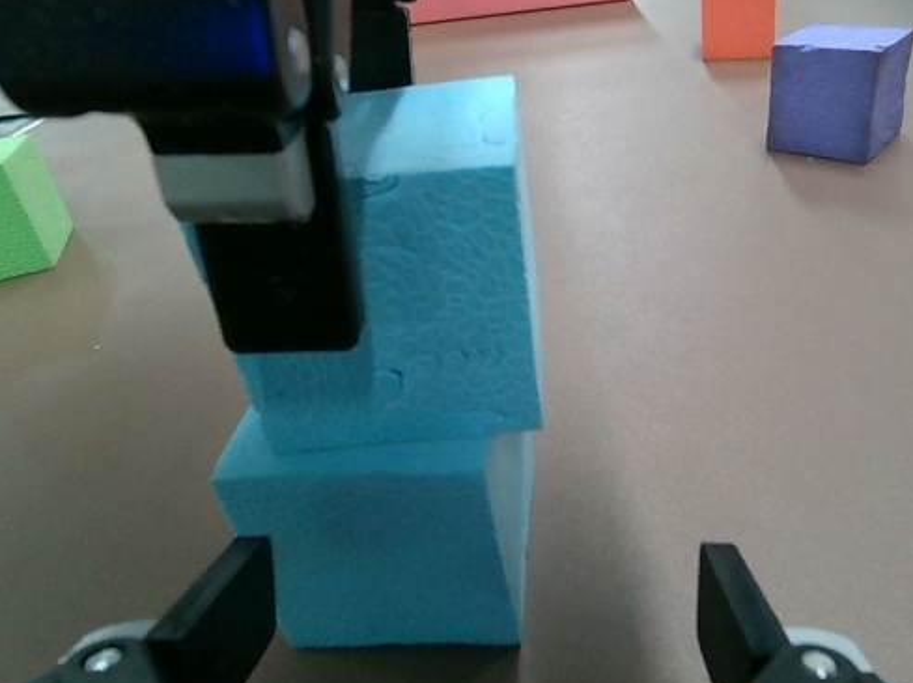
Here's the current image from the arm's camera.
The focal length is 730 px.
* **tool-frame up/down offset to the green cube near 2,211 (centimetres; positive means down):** -7.8
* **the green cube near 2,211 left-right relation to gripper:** left
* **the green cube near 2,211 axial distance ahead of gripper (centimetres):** 22.4
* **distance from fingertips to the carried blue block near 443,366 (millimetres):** 51
